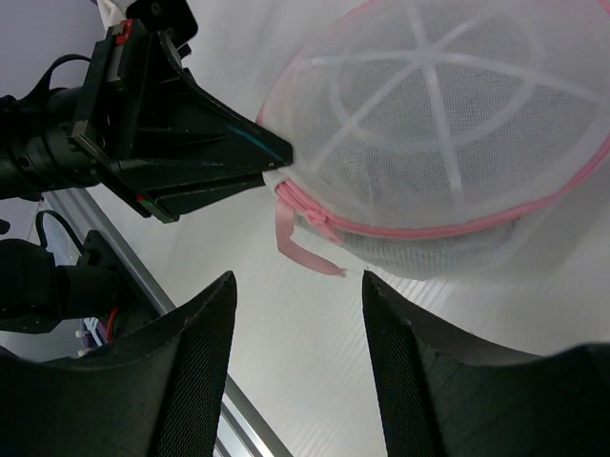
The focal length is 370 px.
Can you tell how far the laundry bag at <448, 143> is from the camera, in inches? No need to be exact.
6 inches
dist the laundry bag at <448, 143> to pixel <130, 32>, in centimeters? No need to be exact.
18 centimeters
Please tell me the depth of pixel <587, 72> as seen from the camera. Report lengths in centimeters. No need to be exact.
14 centimeters
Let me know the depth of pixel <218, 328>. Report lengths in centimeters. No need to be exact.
12 centimeters
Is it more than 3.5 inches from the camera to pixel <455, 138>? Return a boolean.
True
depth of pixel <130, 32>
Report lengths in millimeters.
204 millimeters
